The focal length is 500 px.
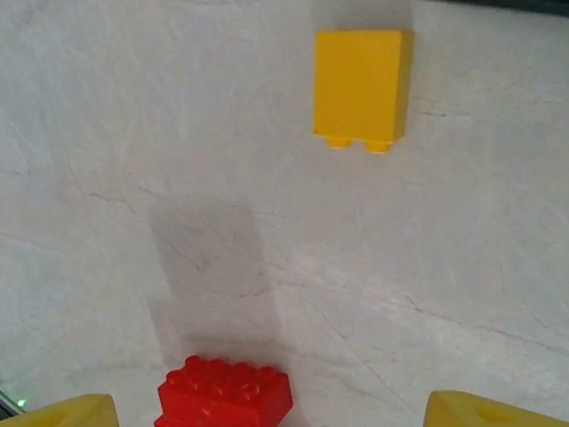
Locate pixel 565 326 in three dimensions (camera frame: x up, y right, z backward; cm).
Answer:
(-4.1, 10.2, -18.6)

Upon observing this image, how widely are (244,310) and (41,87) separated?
17.3 centimetres

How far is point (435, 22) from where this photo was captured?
0.18 metres

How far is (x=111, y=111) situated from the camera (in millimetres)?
264

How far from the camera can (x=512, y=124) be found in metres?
0.18

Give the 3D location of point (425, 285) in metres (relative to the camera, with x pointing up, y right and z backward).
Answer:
(-0.030, 0.057, -0.207)

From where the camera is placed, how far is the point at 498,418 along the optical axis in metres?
0.08

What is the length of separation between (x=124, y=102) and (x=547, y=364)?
22.5cm

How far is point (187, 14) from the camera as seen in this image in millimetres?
225

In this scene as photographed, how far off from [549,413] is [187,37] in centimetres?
21.8

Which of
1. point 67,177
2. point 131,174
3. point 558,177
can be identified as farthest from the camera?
point 67,177

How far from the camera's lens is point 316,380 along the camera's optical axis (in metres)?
0.25

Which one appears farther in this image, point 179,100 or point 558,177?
point 179,100

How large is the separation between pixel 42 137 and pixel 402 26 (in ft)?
0.72

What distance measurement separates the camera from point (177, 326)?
286mm

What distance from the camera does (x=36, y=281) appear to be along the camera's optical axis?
0.34m

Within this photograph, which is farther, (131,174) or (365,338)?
(131,174)
